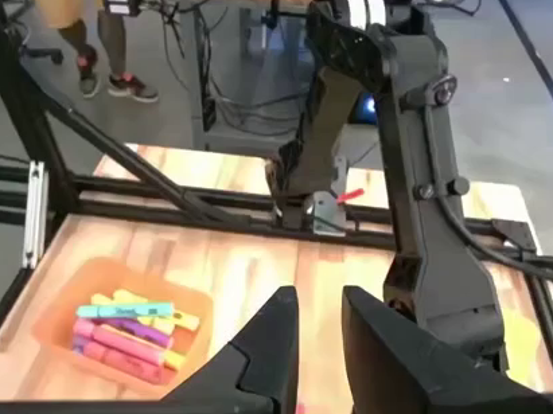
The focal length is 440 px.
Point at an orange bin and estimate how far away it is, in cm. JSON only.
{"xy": [104, 276], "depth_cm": 58.6}
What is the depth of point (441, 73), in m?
0.30
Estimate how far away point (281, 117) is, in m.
2.03
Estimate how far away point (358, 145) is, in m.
2.22
